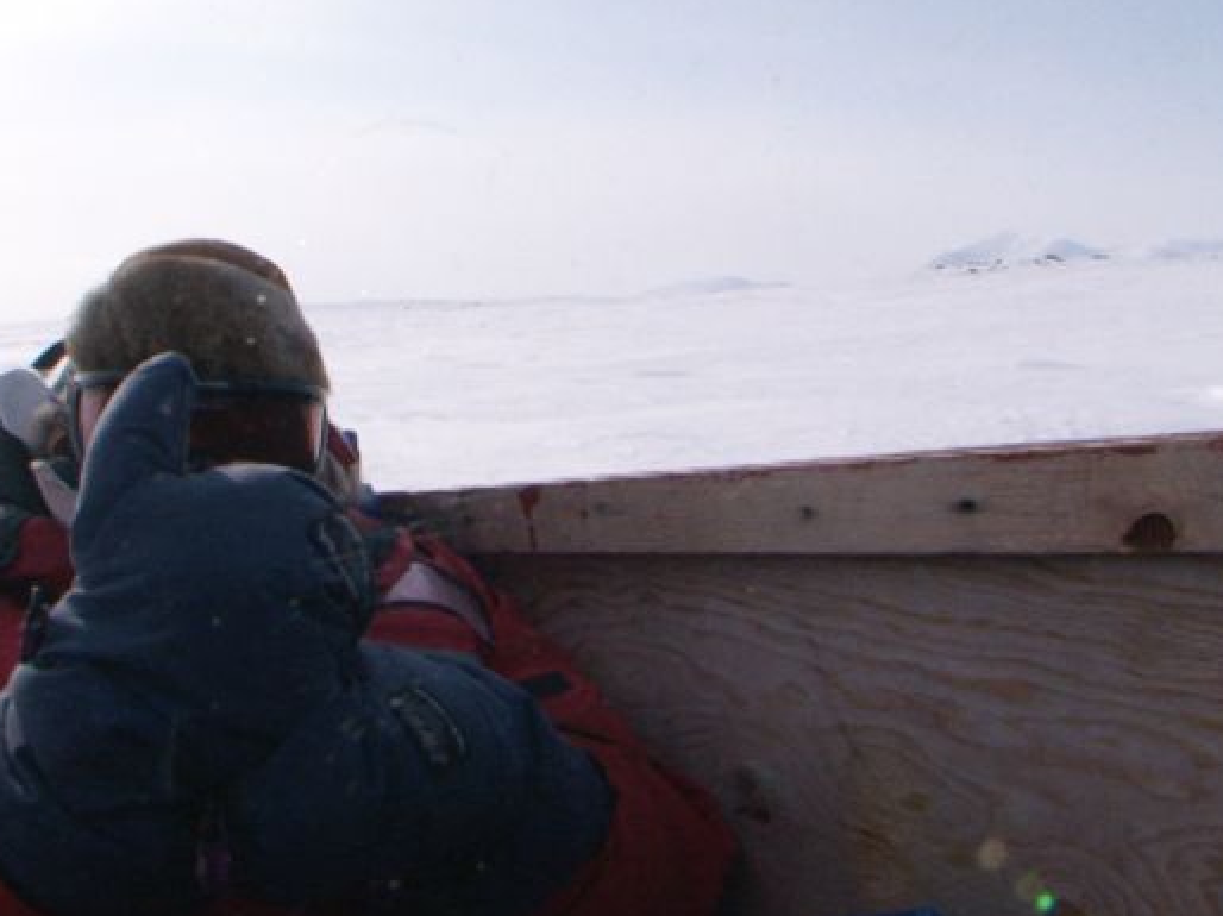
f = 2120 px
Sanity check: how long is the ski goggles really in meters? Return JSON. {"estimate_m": 0.21}
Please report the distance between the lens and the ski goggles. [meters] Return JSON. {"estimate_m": 1.69}
